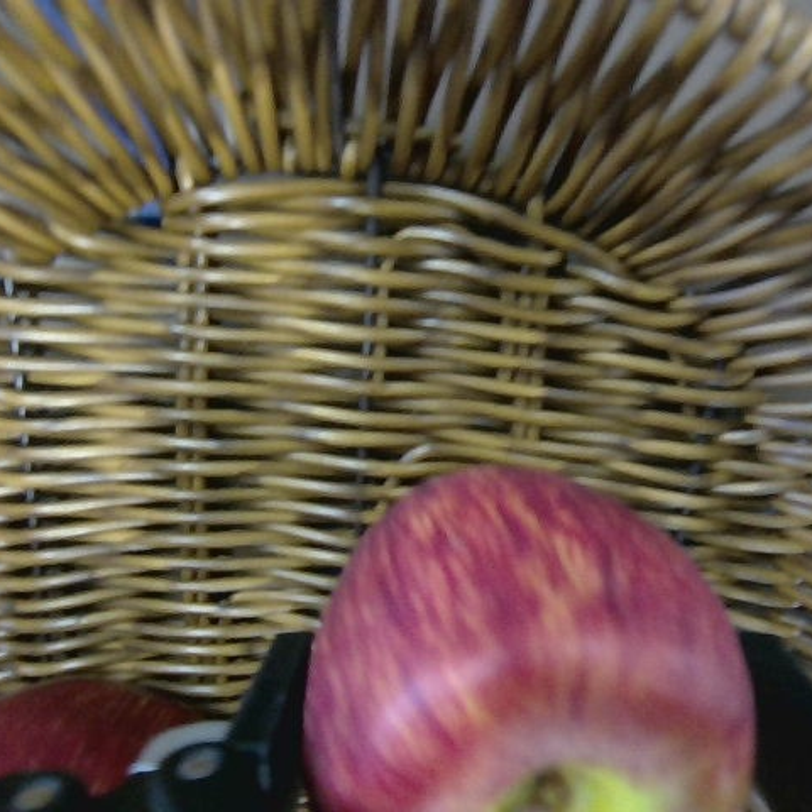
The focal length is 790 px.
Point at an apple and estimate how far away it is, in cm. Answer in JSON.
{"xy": [525, 652], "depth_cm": 9.7}
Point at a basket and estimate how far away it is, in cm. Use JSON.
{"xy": [254, 266], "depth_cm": 14.5}
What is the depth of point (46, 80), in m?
0.11
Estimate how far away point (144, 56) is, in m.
0.11
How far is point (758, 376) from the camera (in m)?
0.15
